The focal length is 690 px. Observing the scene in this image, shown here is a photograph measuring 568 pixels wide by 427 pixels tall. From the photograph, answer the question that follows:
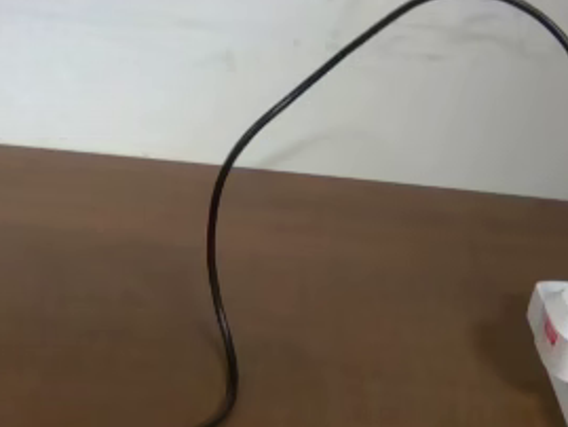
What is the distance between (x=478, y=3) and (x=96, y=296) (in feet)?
1.229

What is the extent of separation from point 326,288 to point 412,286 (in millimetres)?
60

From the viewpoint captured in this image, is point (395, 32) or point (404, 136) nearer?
point (395, 32)

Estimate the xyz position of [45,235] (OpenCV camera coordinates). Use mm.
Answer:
(-176, 16, 491)

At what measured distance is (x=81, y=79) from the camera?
1.986ft

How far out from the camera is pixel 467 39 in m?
0.576

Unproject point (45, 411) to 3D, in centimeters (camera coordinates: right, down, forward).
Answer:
(-12.1, 10.0, 33.4)

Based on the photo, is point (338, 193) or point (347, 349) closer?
point (347, 349)

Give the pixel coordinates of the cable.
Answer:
(216,290)

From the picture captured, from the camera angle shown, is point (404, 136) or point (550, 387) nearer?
point (550, 387)

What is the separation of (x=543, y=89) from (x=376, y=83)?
0.135 metres

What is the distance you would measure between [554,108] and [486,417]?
1.062 feet

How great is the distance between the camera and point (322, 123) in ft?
2.012

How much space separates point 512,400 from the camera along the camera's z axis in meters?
0.380

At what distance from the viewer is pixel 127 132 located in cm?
62.6

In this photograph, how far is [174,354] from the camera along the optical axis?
385 millimetres

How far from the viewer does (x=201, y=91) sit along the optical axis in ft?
1.986

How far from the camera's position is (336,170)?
0.632 meters
